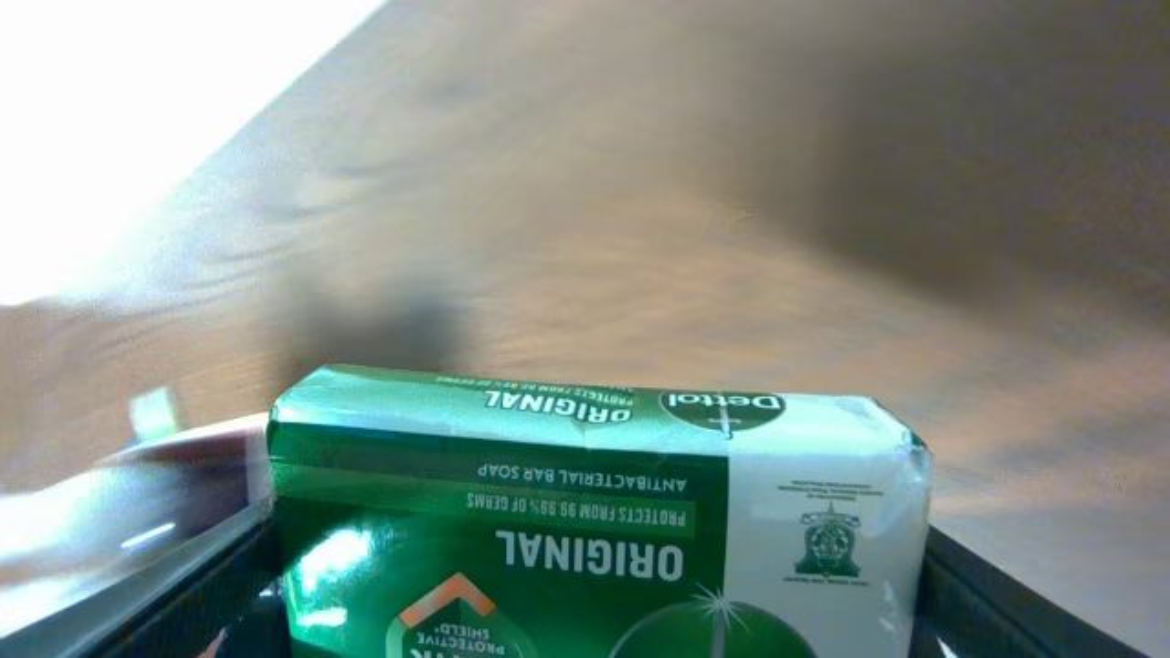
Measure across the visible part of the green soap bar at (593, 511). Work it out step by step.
Real size: about 8.1 cm
Edges: (275, 511), (927, 511)
Size in pixels = 927 - 275 = 652 px
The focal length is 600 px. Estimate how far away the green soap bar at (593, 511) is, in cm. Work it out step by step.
Depth = focal length * real size / size in pixels = 600 * 8.1 / 652 = 7.5 cm
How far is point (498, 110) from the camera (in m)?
0.316
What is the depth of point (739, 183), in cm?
23.1
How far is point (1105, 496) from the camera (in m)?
0.159
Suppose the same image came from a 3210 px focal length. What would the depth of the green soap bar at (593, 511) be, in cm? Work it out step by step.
Depth = focal length * real size / size in pixels = 3210 * 8.1 / 652 = 39.9 cm
